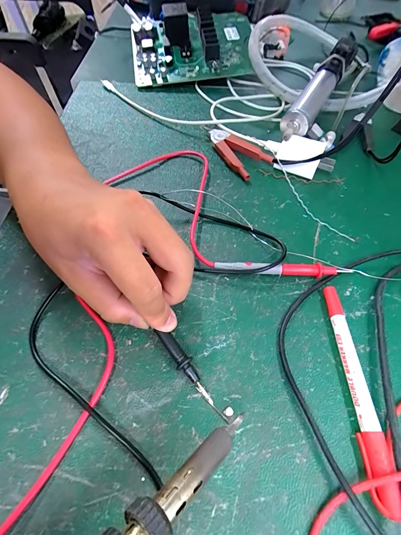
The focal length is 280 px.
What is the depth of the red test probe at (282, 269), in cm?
23.6
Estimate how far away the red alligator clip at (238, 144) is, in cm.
32.9
